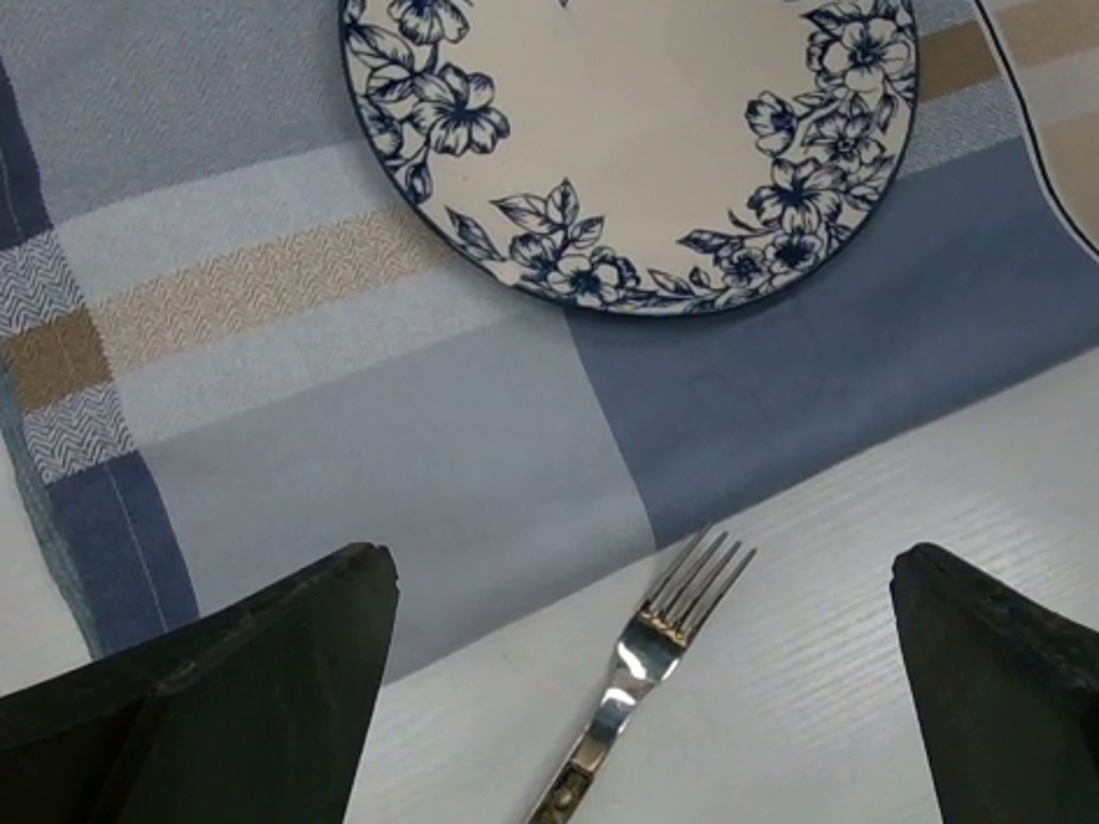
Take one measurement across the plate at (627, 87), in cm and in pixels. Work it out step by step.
Physical size ~ 20.9 cm
Edges: (355, 102), (916, 102)
Size in the image = 916 - 355 = 561 px
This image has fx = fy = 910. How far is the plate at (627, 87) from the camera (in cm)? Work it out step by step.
Depth = focal length * physical size / size in the image = 910 * 20.9 / 561 = 33.9 cm
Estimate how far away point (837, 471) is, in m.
0.359
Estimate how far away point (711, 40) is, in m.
0.355
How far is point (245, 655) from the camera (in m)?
0.100
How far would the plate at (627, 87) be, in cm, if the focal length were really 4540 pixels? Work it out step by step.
Depth = focal length * physical size / size in the image = 4540 * 20.9 / 561 = 169.1 cm
